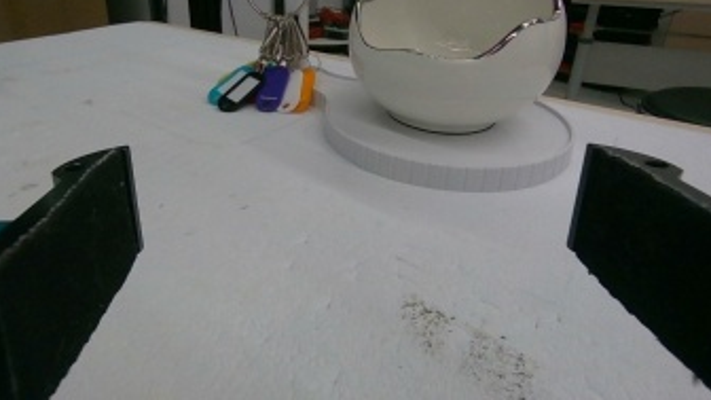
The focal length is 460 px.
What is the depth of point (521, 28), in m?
0.240
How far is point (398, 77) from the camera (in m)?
0.270
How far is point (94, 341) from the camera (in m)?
0.161
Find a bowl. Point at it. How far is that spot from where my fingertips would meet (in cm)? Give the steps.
Where the fingertips would meet: at (340, 172), depth ≈ 11.2 cm
Bowl: at (458, 34), depth ≈ 32.9 cm
Forward = object depth − fingertip depth = 32.9 − 11.2 = 21.7 cm
Right of the fingertips ≈ 10.2 cm
Down from the fingertips ≈ -8.6 cm
Straight-line distance = √(forward² + right² + down²) = √(21.7² + 10.2² + (-8.6)²) = 25.5 cm
